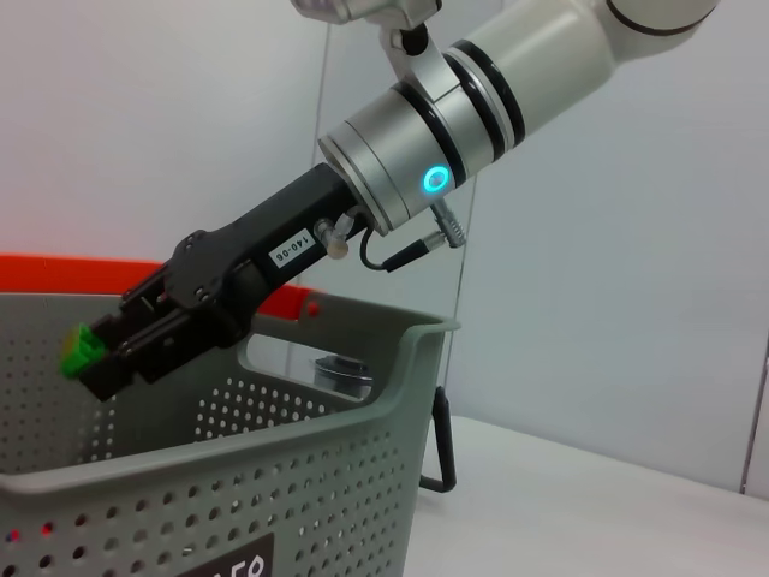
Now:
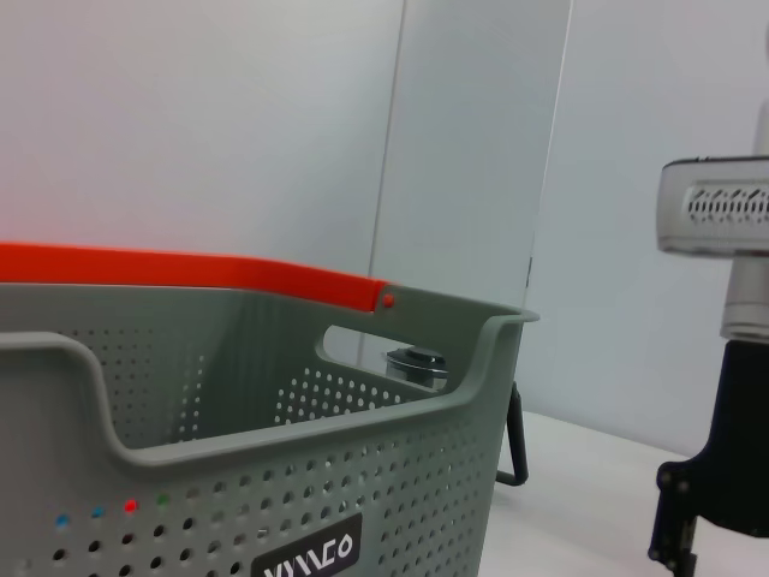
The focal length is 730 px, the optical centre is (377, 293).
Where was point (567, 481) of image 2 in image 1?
[495, 486]
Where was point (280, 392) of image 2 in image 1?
[201, 403]
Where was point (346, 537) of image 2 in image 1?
[257, 559]
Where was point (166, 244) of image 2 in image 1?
[78, 249]
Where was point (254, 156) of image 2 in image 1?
[174, 159]
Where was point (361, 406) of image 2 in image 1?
[284, 417]
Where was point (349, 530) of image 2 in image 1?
[260, 551]
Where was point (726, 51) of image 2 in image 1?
[648, 63]
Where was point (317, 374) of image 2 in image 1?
[240, 384]
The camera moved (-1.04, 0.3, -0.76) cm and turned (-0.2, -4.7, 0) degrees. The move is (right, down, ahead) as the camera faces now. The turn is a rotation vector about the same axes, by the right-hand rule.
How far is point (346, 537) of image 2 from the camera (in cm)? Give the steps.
In image 1: (257, 559)
Lens distortion: small
Without the rotation = (257, 559) rotated by (0.2, 4.7, 0) degrees = (318, 553)
Disparity in x = 318 - 346 = -28 px
Pixels from centre = 318 - 377 = -59 px
Depth = (focal length * move right - pixels from centre * move ahead) / disparity = (730 * (-1.04) - (-59) * (-0.76)) / (-28) = (-759.2 - 44.84) / (-28) = -804.04 / (-28) = 28.7 cm
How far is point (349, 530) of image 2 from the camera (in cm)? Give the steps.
In image 1: (260, 551)
Lens distortion: small
Without the rotation = (260, 551) rotated by (0.2, 4.7, 0) degrees = (321, 546)
Disparity in x = 321 - 349 = -28 px
Pixels from centre = 321 - 377 = -56 px
Depth = (focal length * move right - pixels from centre * move ahead) / disparity = (730 * (-1.04) - (-56) * (-0.76)) / (-28) = (-759.2 - 42.56) / (-28) = -801.76 / (-28) = 28.6 cm
